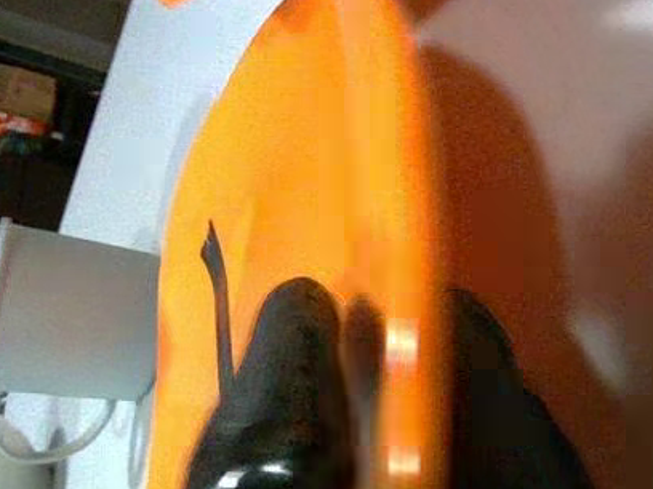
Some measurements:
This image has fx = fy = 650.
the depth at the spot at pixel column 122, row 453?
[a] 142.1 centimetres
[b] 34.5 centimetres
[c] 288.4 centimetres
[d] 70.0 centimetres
b
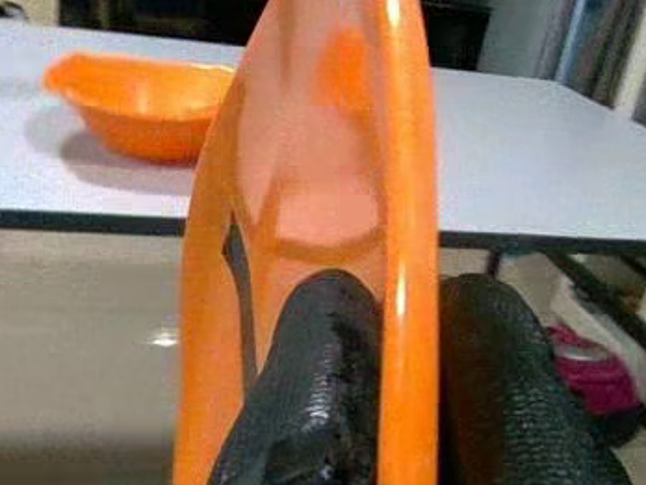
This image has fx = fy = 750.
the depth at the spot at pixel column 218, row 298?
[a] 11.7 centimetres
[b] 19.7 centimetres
b
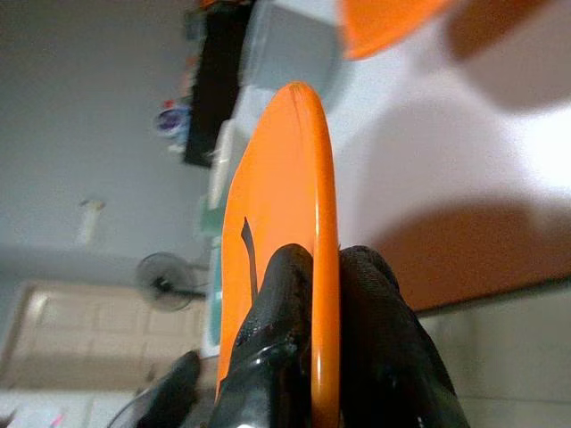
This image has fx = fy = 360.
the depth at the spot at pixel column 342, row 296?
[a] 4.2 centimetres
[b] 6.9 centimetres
b
